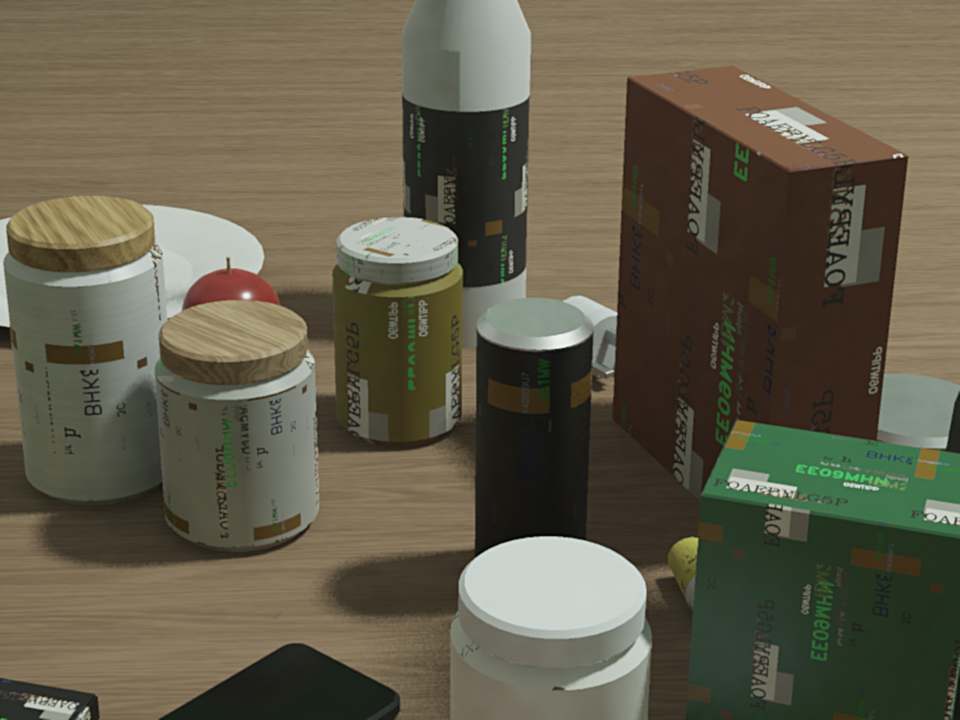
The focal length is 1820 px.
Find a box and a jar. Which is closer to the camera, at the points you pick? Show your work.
Box: pixel (749, 267), depth ≈ 85.6 cm
Jar: pixel (397, 331), depth ≈ 96.1 cm
Depths: 85.6 < 96.1
Closer to the camera: box
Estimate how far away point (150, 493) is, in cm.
94.6
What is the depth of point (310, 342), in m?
1.121
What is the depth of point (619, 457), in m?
0.986
